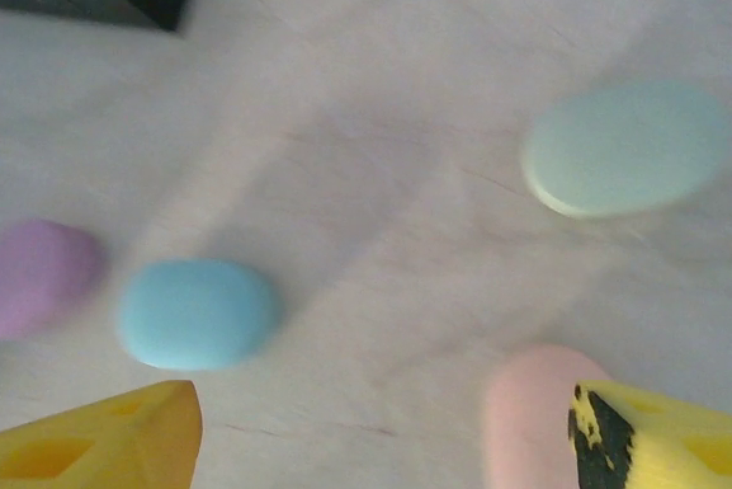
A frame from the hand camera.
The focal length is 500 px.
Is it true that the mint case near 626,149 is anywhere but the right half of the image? no
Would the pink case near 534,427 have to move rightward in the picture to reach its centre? no
